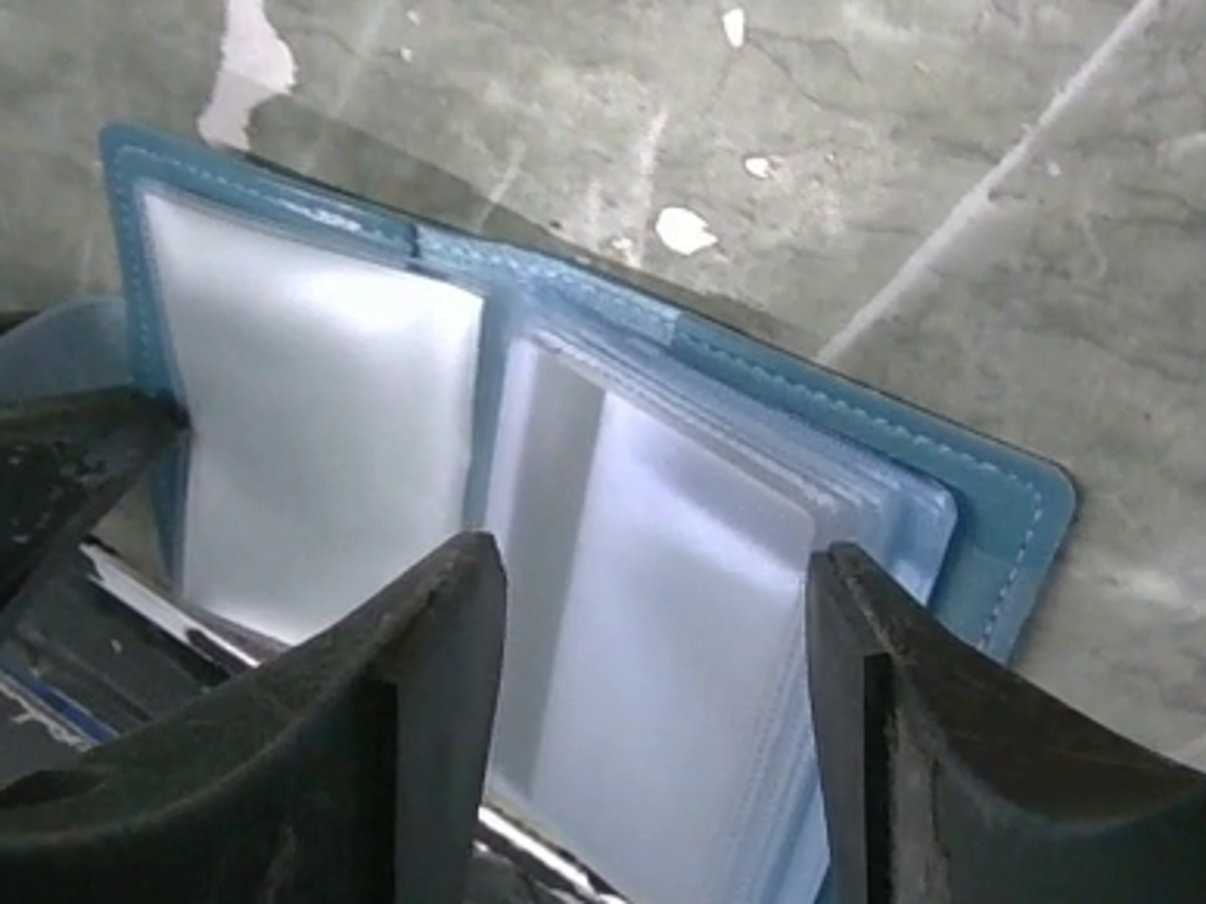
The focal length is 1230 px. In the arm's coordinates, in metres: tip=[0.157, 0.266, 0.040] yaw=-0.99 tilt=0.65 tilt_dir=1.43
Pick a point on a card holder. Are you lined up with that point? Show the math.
Card holder: at (390, 377)
Going straight down, the gripper lands at: (759, 473)
Error right in the picture: about -0.066 m
Error up in the picture: about -0.001 m
Picture right, in the arm's axes = (cos(yaw), sin(yaw)) = (cos(-0.99), sin(-0.99)) = (0.549, -0.836)
Picture up, in the arm's axes = (-sin(yaw), cos(yaw)) = (0.836, 0.549)
Move = error right * picture right + error up * picture up = -0.066 * (0.549, -0.836) + (-0.001) * (0.836, 0.549) = (-0.037, 0.055) m
Target = tip + move = (0.157, 0.266) + (-0.037, 0.055) = (0.120, 0.321) m
Distance to move = sqrt((-0.037)^2 + 0.055^2) = 0.066 m
Lined up (within 0.02 m)? 0.066 >= 0.02, so no
